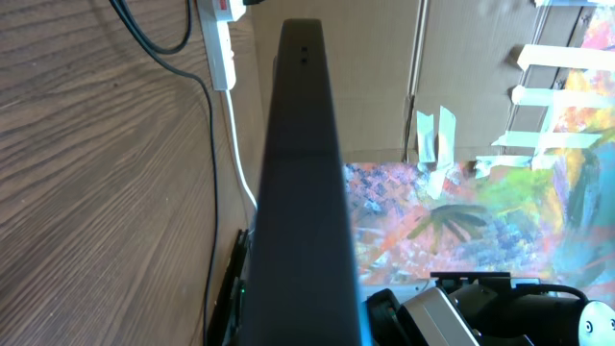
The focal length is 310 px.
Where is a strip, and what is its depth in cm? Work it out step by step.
Location: (515, 138)
Opposite edges: (499, 138), (594, 141)
Size in pixels = √((594 - 499)² + (141 - 138)²) = 95 px
Actual size ≈ 30.9 cm
Distance from the camera = focal length × actual size / size in pixels = 310 × 30.9 / 95 = 100.8 cm
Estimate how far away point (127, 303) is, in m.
0.263
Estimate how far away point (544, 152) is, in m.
1.007
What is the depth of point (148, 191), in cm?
29.8
